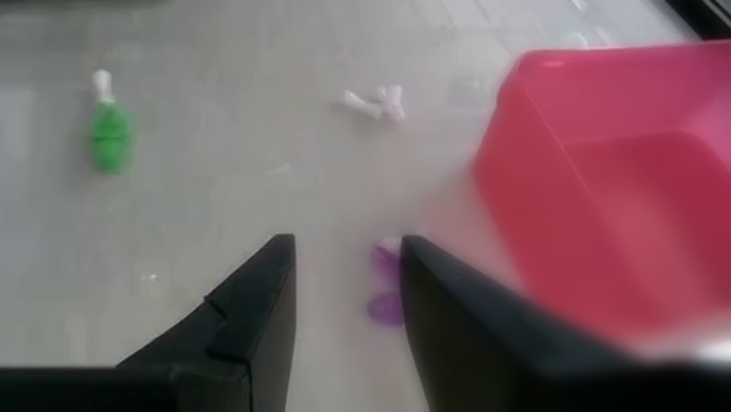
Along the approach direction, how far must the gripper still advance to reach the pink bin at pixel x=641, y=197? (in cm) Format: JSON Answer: {"answer_cm": 16.2}
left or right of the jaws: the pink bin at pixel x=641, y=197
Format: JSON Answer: {"answer": "right"}
